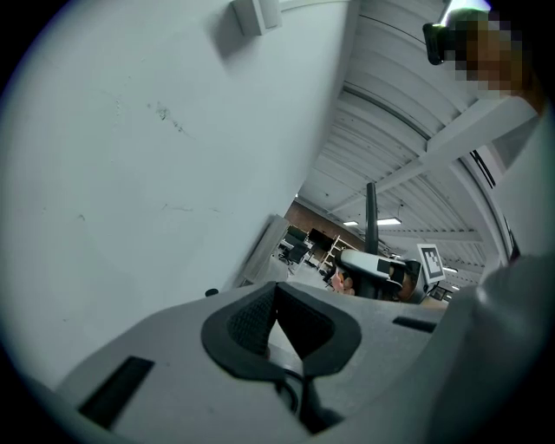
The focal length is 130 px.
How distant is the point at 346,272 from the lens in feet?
0.663

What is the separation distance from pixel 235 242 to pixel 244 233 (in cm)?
9.3

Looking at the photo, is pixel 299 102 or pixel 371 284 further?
pixel 299 102

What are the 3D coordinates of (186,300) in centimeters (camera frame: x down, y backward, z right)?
(39.7, -51.8, -45.1)

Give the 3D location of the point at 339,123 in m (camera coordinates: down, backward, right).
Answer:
(-1.401, -1.519, 0.890)

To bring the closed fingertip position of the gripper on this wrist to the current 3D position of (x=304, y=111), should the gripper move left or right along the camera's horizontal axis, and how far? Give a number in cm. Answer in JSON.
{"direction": "right", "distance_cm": 14.1}

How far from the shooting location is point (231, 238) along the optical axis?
649mm

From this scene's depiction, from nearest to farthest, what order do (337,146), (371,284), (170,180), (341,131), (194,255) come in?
1. (371,284)
2. (170,180)
3. (194,255)
4. (341,131)
5. (337,146)

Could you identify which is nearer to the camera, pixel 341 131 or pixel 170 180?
pixel 170 180

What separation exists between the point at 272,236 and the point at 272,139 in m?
0.780

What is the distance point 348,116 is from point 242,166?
1815 mm

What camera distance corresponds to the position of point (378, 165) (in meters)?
1.798

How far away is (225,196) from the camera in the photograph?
0.430 m

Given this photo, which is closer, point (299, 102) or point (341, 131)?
point (299, 102)

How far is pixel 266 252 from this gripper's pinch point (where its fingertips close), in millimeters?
1029

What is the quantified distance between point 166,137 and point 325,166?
3.220 metres

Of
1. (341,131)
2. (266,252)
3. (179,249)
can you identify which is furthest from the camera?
(341,131)

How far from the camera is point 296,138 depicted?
706 millimetres

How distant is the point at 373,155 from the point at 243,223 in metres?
2.250

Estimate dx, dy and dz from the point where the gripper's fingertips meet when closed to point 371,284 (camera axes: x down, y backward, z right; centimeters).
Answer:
(4.5, -5.7, 13.9)

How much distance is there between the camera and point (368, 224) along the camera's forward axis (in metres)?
0.224

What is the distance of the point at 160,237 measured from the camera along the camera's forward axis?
25.4cm

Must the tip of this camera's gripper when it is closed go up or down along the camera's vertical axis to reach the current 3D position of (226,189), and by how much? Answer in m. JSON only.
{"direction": "up", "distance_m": 0.159}

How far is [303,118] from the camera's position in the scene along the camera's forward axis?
628mm

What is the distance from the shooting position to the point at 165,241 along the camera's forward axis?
0.895 feet

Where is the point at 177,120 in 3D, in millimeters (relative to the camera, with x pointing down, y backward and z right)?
(-173, -160, -173)

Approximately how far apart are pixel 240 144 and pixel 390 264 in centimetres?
45.0
